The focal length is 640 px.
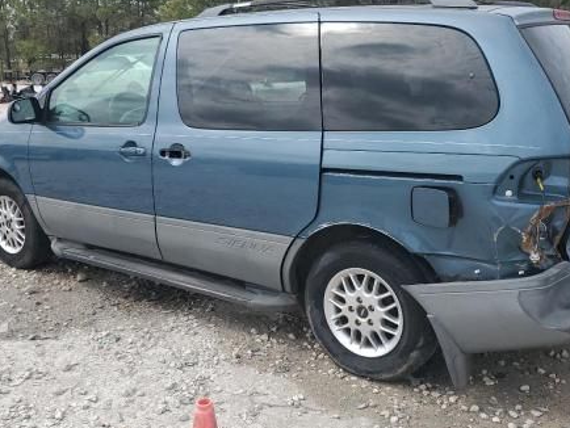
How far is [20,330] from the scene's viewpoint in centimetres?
411

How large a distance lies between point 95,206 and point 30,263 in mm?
1093

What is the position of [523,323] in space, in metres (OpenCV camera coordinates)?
(1.02, 0.47, 2.69)

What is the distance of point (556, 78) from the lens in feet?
9.09

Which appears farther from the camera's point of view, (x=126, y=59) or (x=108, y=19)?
(x=108, y=19)

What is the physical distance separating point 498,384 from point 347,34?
1.95 metres

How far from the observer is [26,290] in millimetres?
4726

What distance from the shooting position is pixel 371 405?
3.12 meters

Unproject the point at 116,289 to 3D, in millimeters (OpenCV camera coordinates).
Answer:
(-1213, 544, 4725)

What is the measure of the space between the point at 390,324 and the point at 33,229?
3.01m

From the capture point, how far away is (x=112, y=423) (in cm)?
308

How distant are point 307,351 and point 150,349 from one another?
92 cm

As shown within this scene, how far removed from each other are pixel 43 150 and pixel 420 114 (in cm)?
284

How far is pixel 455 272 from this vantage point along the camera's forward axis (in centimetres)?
286

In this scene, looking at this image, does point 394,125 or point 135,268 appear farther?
point 135,268

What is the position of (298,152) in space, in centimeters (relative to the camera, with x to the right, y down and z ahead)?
(7, -31, 323)

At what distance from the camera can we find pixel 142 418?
3.11 m

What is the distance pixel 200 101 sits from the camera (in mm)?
3695

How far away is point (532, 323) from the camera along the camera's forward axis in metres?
2.68

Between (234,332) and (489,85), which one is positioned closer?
(489,85)

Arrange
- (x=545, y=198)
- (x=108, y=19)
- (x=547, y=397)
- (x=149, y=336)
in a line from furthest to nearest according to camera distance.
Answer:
1. (x=108, y=19)
2. (x=149, y=336)
3. (x=547, y=397)
4. (x=545, y=198)

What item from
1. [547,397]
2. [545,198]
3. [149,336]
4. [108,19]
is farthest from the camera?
[108,19]

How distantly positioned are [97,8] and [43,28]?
3.75 metres
